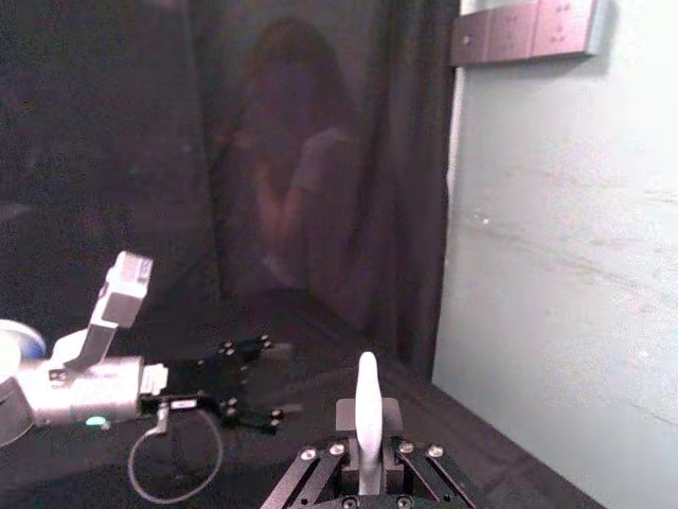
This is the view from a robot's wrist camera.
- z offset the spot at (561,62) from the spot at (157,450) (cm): 20.3
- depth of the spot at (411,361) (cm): 100.5
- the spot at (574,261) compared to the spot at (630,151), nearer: spot at (630,151)
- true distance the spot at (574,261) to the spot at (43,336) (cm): 96.1
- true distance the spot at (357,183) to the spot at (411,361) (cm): 44.5
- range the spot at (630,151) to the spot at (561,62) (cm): 18.7
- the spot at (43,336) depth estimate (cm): 76.1
